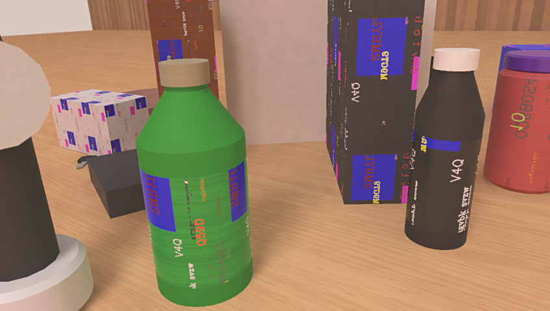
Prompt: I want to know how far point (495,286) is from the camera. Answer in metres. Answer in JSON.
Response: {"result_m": 0.276}

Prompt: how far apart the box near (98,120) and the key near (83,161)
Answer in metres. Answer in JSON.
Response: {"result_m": 0.058}

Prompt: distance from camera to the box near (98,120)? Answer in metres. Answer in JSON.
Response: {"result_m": 0.521}

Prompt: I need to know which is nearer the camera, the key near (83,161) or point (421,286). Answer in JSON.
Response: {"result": "point (421,286)"}

